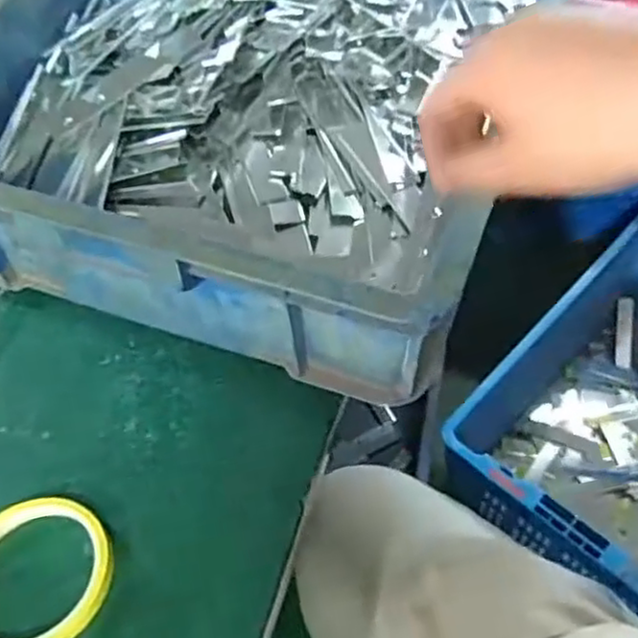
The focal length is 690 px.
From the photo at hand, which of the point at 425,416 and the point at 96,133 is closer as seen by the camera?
the point at 96,133

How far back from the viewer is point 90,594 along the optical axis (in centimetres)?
40.2

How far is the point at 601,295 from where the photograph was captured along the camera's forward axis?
1.303 meters

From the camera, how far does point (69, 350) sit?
499mm

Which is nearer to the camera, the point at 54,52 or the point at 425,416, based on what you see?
the point at 54,52

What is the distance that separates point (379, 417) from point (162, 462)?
2.786ft

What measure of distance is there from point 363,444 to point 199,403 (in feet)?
2.693

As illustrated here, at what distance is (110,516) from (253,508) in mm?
92

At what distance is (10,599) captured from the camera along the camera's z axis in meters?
0.412

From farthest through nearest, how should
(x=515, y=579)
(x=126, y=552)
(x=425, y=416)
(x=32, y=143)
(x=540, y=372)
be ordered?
(x=540, y=372) → (x=425, y=416) → (x=32, y=143) → (x=515, y=579) → (x=126, y=552)

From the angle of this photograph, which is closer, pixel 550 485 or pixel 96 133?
pixel 96 133

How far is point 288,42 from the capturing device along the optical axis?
1.997 feet

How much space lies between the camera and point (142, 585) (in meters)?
0.412

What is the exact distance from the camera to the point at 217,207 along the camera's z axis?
22.34 inches

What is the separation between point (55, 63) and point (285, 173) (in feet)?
0.703

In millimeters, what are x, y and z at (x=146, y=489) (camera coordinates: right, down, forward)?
(-113, 113, 448)

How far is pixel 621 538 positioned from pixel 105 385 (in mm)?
920

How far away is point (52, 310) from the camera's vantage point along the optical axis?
1.698 feet

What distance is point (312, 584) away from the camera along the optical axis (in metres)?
0.614

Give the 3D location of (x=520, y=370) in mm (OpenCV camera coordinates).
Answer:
(373, 99, 1267)

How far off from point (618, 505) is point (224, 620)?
36.08 inches

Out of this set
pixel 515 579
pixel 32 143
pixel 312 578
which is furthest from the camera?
pixel 312 578

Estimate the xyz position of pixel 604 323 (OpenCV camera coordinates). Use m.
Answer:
(0.546, 0.012, 1.308)
